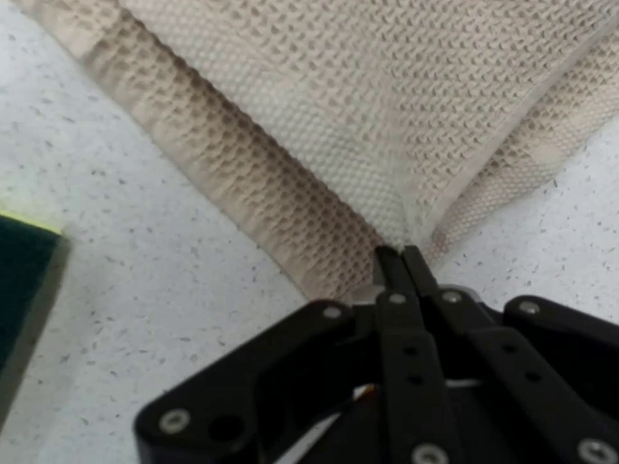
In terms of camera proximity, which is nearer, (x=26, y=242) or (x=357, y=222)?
(x=26, y=242)

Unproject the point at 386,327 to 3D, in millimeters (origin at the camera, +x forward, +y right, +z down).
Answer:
(110, 18, 22)

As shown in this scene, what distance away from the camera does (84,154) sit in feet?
0.539

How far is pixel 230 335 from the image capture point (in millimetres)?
203

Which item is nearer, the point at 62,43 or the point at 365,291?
the point at 62,43

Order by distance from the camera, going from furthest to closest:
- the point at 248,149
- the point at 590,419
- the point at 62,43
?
the point at 248,149, the point at 62,43, the point at 590,419

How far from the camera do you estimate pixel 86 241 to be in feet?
0.570

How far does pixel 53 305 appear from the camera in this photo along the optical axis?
0.178 metres

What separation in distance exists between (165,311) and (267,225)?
0.054 m

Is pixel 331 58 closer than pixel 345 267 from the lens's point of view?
Yes

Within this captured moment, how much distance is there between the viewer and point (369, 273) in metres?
0.208

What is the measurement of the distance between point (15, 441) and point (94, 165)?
4.65 inches

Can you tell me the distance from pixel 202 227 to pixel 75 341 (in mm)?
66

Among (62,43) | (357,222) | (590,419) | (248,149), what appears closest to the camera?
(590,419)

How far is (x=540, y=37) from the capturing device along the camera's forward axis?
0.189m

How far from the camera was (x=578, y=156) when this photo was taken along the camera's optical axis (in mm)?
225

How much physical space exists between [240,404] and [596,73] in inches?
8.40

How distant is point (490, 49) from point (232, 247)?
130 mm

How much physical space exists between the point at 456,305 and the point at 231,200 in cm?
9.6

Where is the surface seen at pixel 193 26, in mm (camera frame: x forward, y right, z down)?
(153, -38, -67)

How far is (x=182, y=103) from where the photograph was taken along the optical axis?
0.166 meters

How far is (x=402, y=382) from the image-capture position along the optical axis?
0.086 meters

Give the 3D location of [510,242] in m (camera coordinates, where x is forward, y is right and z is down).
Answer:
(0.229, 0.098, 0.005)
